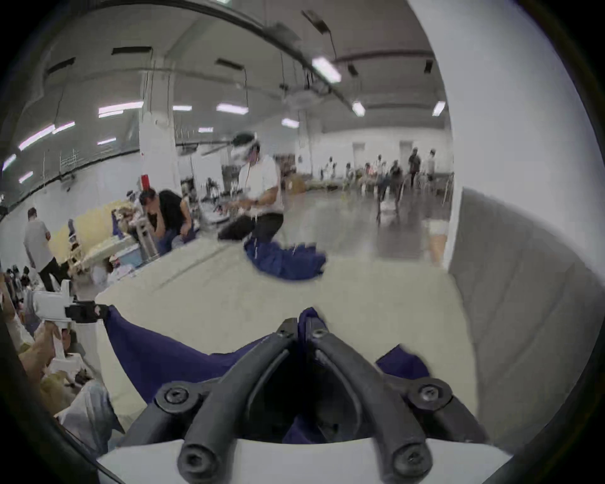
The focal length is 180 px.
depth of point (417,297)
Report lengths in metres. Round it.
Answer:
0.57m
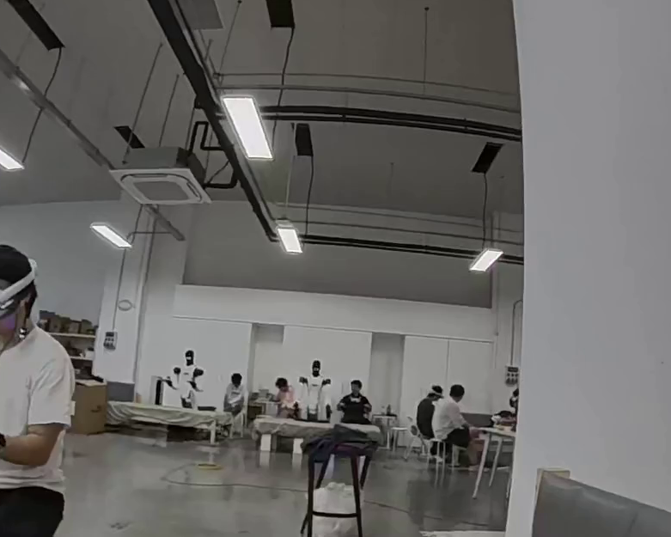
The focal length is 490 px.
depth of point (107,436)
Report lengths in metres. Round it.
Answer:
7.03m
